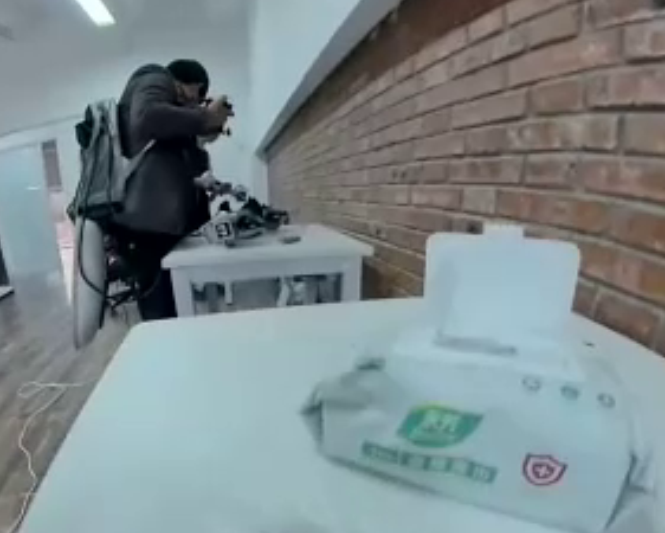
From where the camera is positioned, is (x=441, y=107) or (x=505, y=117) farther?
(x=441, y=107)

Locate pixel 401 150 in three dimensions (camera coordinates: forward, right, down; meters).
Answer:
(1.000, 0.185, -0.314)

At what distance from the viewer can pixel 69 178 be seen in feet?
12.433

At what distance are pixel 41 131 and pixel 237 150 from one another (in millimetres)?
2419

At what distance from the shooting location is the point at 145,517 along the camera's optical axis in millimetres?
122

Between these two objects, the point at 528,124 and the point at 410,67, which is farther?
the point at 410,67

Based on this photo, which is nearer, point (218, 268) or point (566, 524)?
point (566, 524)

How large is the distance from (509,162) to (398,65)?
0.523 m

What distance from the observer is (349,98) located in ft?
4.454

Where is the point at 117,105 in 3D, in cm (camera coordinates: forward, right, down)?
(100.1, -63.0, -53.3)

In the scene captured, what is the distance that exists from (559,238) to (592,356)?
0.257 m

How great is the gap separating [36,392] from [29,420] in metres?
0.319

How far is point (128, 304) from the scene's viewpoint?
120.29 inches

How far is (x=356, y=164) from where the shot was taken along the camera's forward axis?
4.394 feet

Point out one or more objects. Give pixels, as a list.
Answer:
- green label [429,429]

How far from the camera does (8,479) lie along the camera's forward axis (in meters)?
0.848

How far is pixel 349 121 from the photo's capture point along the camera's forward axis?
1385 millimetres

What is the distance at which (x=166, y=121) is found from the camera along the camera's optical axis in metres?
0.981
